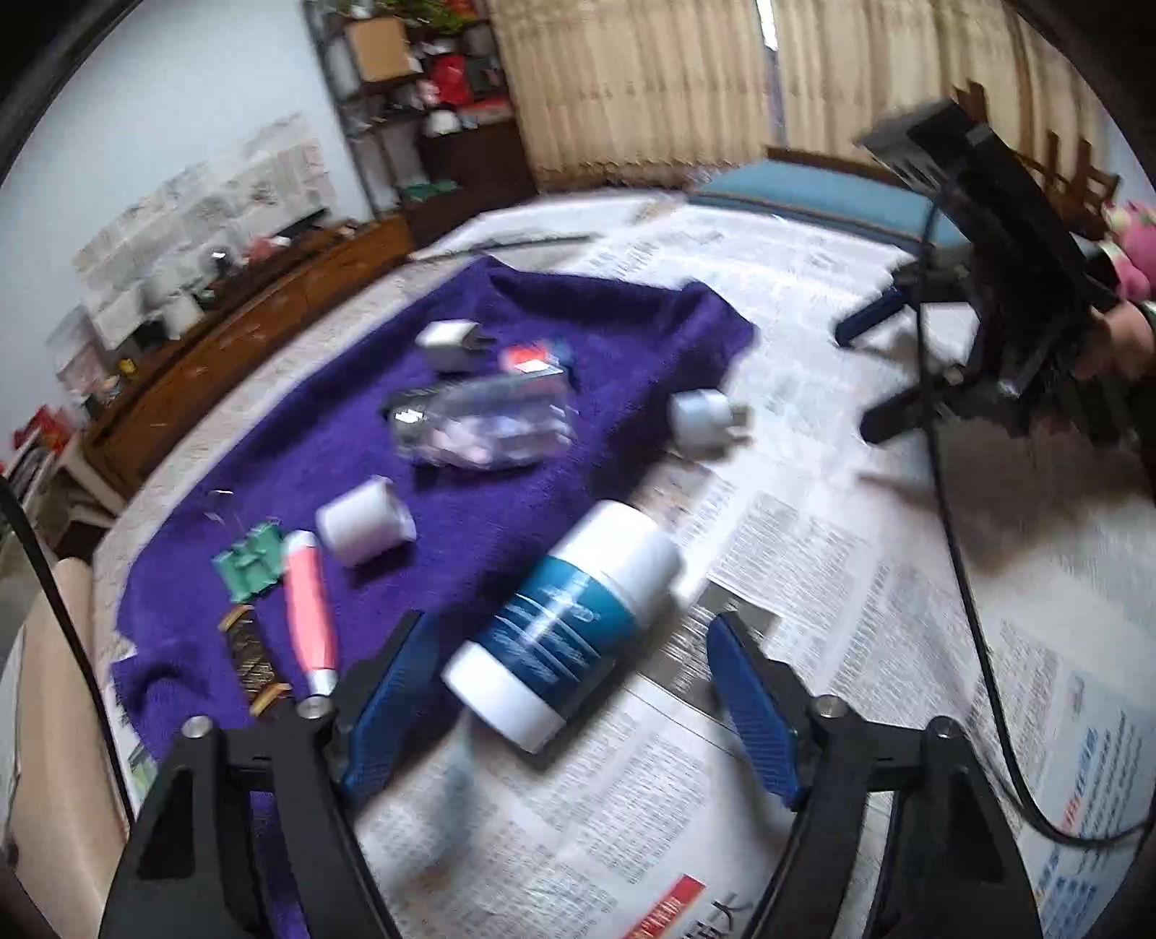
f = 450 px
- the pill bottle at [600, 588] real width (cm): 3.5
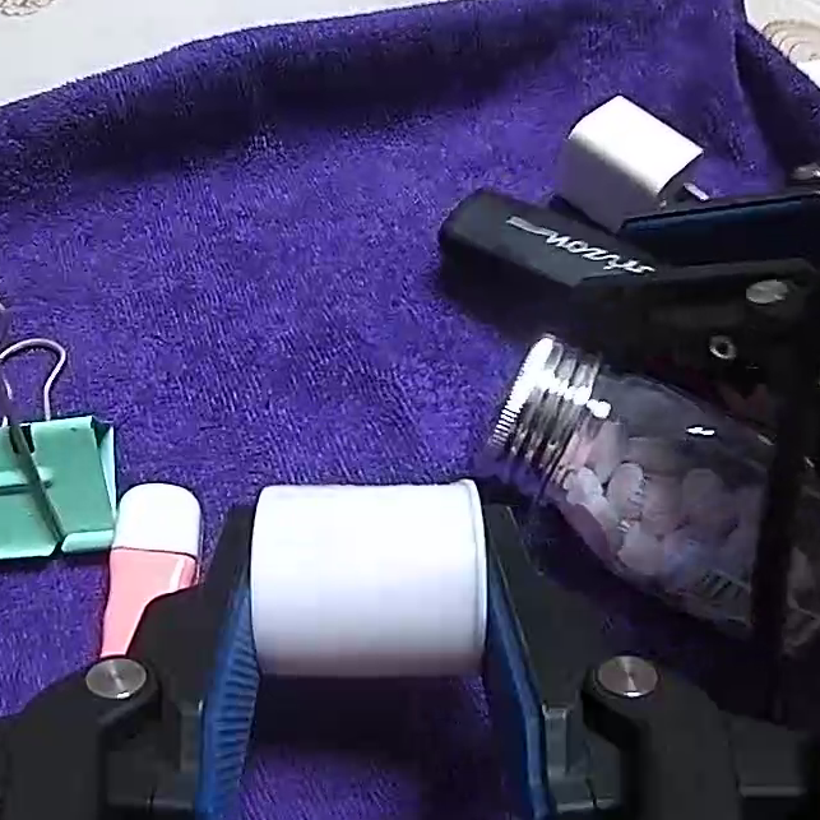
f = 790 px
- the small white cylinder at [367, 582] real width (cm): 3.1
